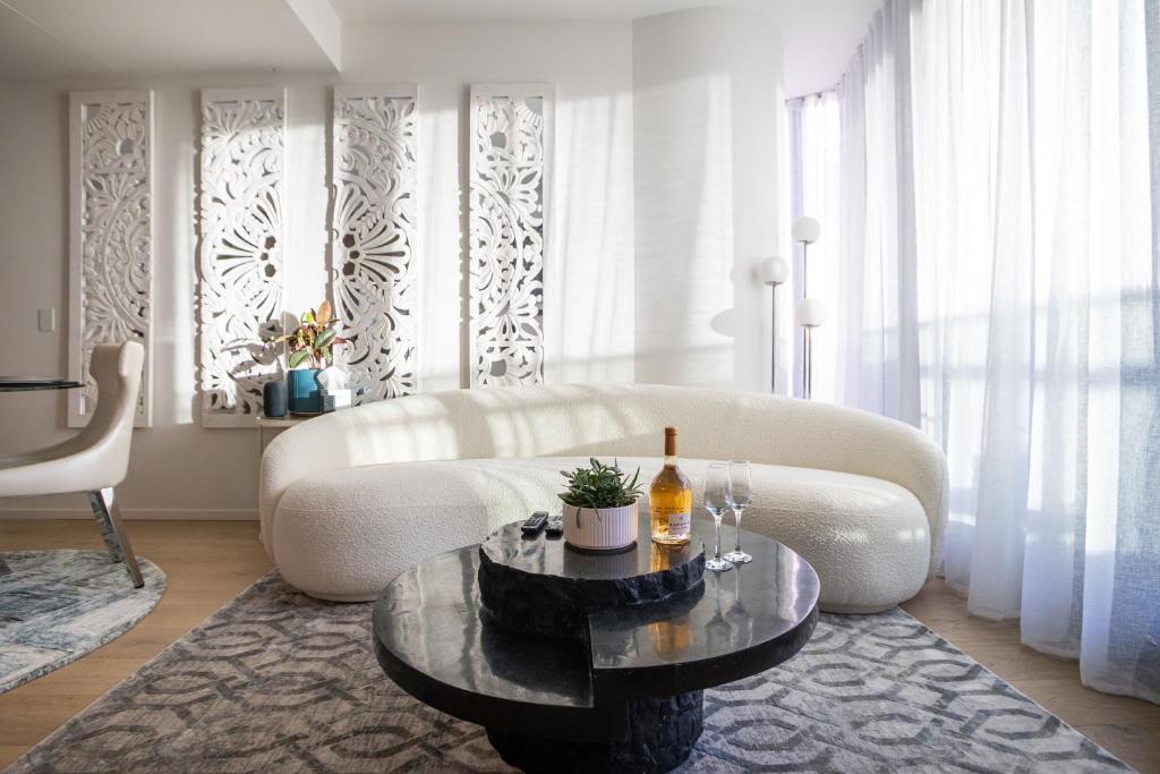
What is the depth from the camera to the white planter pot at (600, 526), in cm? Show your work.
Edges: (563, 528), (638, 526)
Real span across the view ≈ 17.1 cm
Apparent span = √((638 − 563)² + (528 − 526)²) = 75 px
Focal length ≈ 680 px
Distance = focal length × real span / apparent span = 680 × 17.1 / 75 = 155.0 cm
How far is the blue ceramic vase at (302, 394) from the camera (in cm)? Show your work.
Edges: (304, 368), (304, 415)
Real span across the view ≈ 24.4 cm
Apparent span = 415 − 368 = 47 px
Distance = focal length × real span / apparent span = 680 × 24.4 / 47 = 353.0 cm
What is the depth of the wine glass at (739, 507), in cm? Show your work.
Edges: (739, 462), (739, 564)
Real span across the view ≈ 24.2 cm
Apparent span = 564 − 462 = 102 px
Distance = focal length × real span / apparent span = 680 × 24.2 / 102 = 161.3 cm
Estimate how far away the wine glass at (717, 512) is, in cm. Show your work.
Edges: (716, 462), (719, 572)
Real span across the view ≈ 25.8 cm
Apparent span = √((719 − 716)² + (572 − 462)²) = 110 px
Distance = focal length × real span / apparent span = 680 × 25.8 / 110 = 159.5 cm
